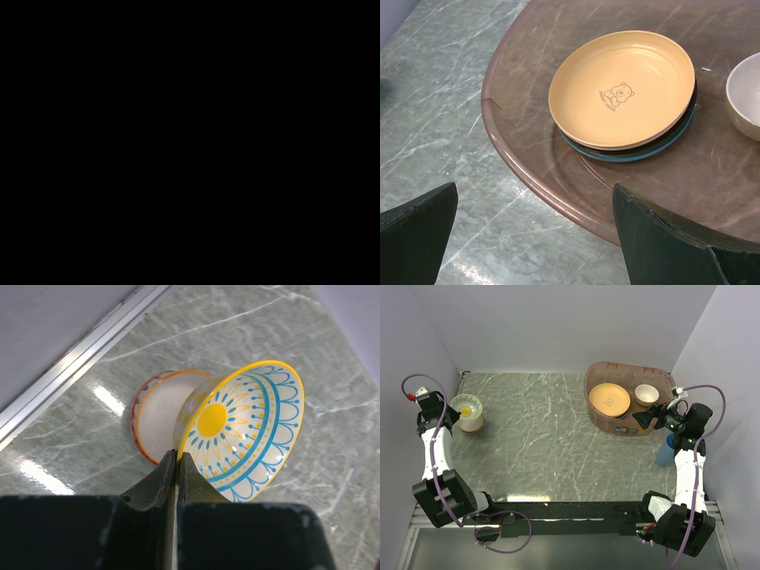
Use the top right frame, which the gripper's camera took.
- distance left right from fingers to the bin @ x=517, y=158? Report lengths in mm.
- My estimate is 20 millimeters to the left.
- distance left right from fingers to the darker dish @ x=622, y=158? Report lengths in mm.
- My estimate is 111 millimeters to the right.
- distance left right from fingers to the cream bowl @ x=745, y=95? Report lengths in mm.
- My estimate is 245 millimeters to the right.
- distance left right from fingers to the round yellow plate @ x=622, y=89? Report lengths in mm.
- My estimate is 120 millimeters to the right.
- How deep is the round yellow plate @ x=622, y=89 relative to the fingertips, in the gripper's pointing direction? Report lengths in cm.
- 25.2 centimeters.
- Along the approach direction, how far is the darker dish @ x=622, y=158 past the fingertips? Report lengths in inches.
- Close to 6.0 inches.
